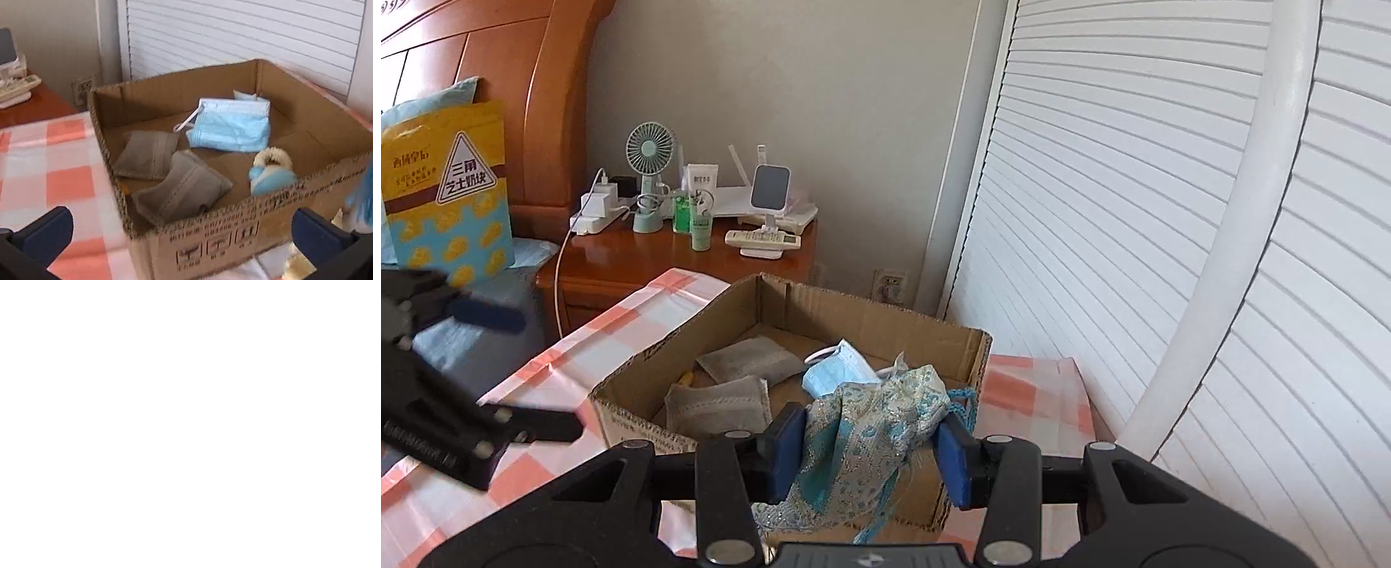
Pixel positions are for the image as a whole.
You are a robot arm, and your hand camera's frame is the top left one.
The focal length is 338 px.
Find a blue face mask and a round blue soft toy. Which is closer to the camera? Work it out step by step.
Blue face mask: pixel (229, 124), depth ≈ 37.9 cm
Round blue soft toy: pixel (270, 179), depth ≈ 28.2 cm
Compare the depths: 28.2 < 37.9
Closer: round blue soft toy
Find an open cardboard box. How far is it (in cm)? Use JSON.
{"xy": [209, 235], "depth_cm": 23.3}
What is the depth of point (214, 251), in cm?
24.7
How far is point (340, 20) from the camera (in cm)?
51.0
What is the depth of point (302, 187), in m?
0.248
